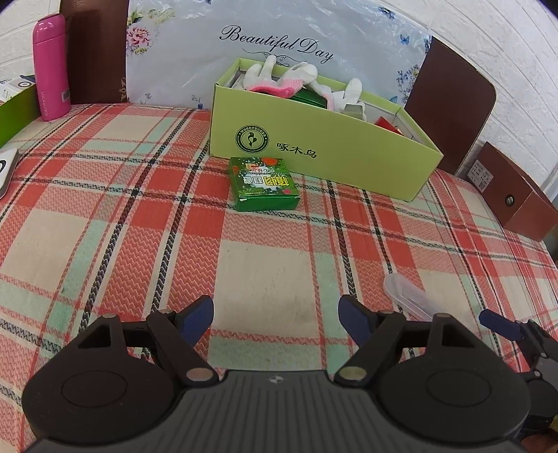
Give me the difference in range between pixel (417,96) and pixel (342,138), the first being farther. Give it in millimetres. 102 millimeters.
Need depth of pixel (464,140) from the camera. Give it in millimetres. 414 millimeters.
Camera-to-pixel (160,150) range? Give it in millimetres. 269 millimeters.
